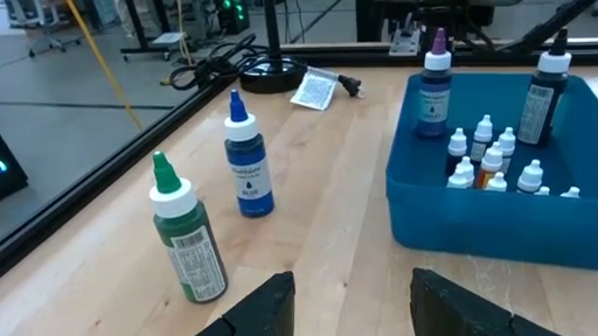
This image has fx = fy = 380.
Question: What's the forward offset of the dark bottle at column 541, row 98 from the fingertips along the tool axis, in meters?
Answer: Approximately 0.338 m.

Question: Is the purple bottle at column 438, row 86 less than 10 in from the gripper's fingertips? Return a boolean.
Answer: False

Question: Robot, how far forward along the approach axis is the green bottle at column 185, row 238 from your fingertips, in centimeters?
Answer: Approximately 13.6 cm.

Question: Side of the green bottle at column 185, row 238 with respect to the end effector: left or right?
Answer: Left.

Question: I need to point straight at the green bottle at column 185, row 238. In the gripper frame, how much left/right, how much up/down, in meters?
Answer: 0.097 m to the left, 0.047 m down.

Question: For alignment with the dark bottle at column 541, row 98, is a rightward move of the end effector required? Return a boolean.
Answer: True

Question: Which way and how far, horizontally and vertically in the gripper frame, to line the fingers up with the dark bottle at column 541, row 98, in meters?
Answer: 0.240 m to the right, 0.034 m up.

